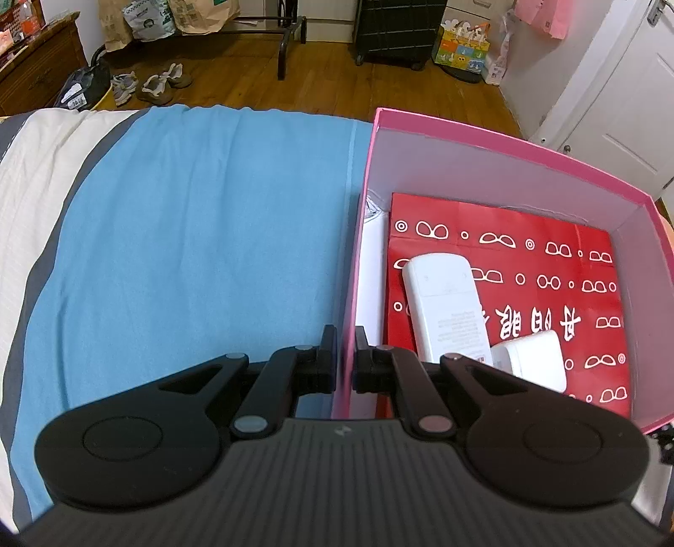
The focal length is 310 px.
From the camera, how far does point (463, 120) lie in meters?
1.102

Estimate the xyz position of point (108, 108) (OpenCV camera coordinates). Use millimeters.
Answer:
(-716, -473, 691)

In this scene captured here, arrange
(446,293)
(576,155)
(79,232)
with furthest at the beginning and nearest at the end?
1. (576,155)
2. (79,232)
3. (446,293)

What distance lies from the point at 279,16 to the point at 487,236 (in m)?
1.547

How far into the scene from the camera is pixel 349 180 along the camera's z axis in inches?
11.82

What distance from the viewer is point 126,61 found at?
3.537 ft

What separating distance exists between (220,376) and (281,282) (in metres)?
0.170

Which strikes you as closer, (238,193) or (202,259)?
(202,259)

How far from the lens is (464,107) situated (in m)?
1.150

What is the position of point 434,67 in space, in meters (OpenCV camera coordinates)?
(0.468, -0.958, 1.290)

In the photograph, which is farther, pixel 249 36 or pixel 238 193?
pixel 249 36

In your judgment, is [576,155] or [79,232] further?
[576,155]

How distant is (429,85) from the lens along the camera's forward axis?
1192 millimetres

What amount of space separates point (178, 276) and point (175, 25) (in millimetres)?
1336

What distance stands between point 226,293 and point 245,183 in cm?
11.3

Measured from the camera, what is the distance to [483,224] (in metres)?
0.246

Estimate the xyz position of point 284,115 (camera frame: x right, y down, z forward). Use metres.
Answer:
(-0.068, -0.178, 0.351)

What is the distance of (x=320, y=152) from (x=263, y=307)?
0.576ft

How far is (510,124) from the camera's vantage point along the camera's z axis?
1.156 metres

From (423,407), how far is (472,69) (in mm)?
1698

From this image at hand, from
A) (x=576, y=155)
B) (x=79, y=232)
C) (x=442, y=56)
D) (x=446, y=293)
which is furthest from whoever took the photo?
(x=442, y=56)

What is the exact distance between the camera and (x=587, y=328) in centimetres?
21.5

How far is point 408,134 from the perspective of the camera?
0.656 feet
